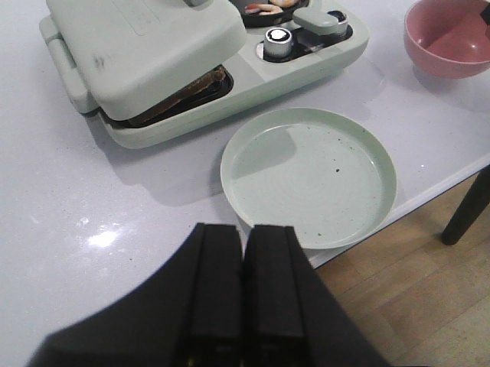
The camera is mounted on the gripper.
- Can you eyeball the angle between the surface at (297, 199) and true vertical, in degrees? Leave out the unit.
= 90
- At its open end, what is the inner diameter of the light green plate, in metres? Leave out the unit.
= 0.17
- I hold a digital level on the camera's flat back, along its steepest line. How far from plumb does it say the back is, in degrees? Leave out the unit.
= 56
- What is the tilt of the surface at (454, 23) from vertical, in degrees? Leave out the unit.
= 21
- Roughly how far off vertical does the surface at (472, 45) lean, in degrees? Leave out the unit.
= 48
